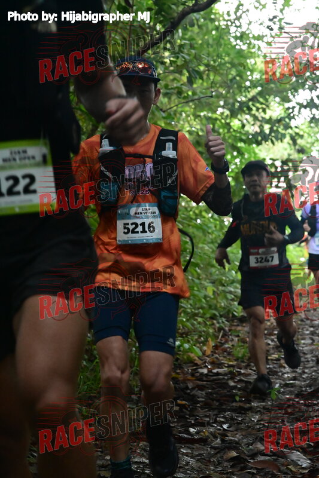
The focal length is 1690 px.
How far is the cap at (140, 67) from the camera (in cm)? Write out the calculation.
Edges: (115, 65), (156, 71)
Physical span ≈ 16.5 cm
Apparent span = √((156 - 115)² + (71 - 65)²) = 41 px
Depth = focal length × physical span / apparent span = 1690 × 16.5 / 41 = 680.1 cm
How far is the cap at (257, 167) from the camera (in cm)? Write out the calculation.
Edges: (240, 171), (269, 169)
Physical span ≈ 19.2 cm
Apparent span = √((269 - 240)² + (171 - 169)²) = 29 px
Depth = focal length × physical span / apparent span = 1690 × 19.2 / 29 = 1118.9 cm
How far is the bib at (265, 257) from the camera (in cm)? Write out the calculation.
Edges: (248, 258), (278, 258)
Physical span ≈ 20.1 cm
Apparent span = 278 - 248 = 30 px
Depth = focal length × physical span / apparent span = 1690 × 20.1 / 30 = 1132.3 cm
